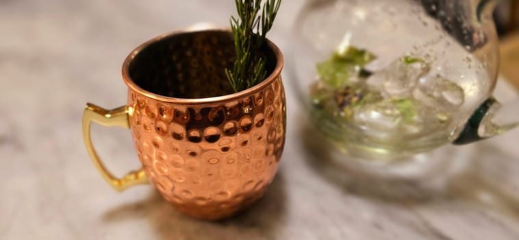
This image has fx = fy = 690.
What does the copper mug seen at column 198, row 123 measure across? 10 centimeters
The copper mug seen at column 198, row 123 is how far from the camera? 34 centimeters
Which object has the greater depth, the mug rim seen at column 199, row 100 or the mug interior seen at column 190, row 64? the mug interior
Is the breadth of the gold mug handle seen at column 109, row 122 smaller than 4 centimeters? yes
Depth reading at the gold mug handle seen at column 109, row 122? 37 centimeters
